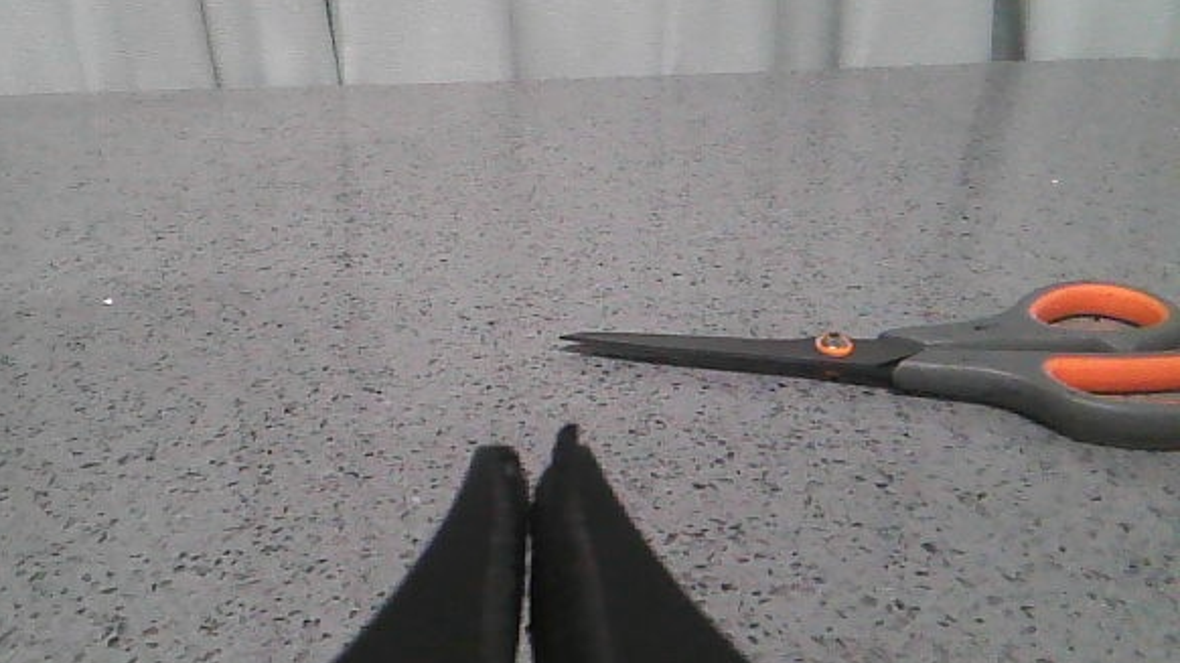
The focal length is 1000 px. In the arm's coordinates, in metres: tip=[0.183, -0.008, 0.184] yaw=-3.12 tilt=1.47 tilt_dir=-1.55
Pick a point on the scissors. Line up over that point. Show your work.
Scissors: at (935, 363)
Going straight down, the gripper lands: below the image
Offset right in the image ≈ 0.114 m
Offset up in the image ≈ 0.147 m
Image right, in the arm's axes = (cos(yaw), sin(yaw)) = (cos(-3.12), sin(-3.12)) = (-1.000, -0.022)
Image up, in the arm's axes = (-sin(yaw), cos(yaw)) = (0.022, -1.000)
Move = offset right · image right + offset up · image up = 0.114 · (-1.000, -0.022) + 0.147 · (0.022, -1.000) = (-0.111, -0.150) m
Goal = tip + move = (0.183, -0.008) + (-0.111, -0.150) = (0.072, -0.158) m
Distance to move = √((-0.111)² + (-0.150)²) = 0.187 m
Lined up before the move (within 0.02 m)? 0.187 ≥ 0.02, so no
